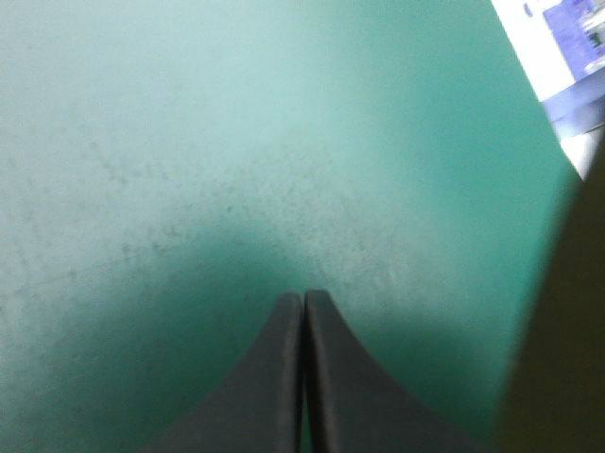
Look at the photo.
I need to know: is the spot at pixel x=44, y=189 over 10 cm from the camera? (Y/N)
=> Y
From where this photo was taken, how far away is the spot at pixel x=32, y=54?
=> about 30.5 cm
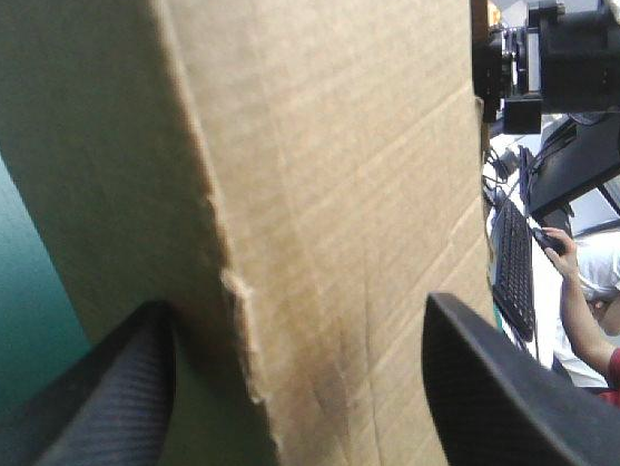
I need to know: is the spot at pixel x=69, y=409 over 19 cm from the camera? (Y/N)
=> N
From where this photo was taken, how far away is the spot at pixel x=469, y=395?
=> about 9.7 cm
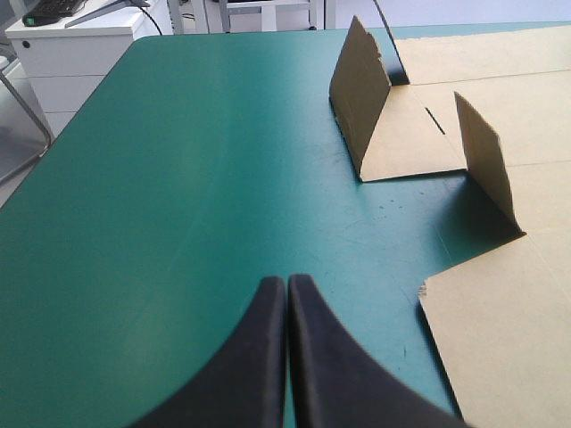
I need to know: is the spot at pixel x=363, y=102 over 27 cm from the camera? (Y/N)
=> Y
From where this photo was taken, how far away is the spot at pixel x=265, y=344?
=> about 8.2 cm
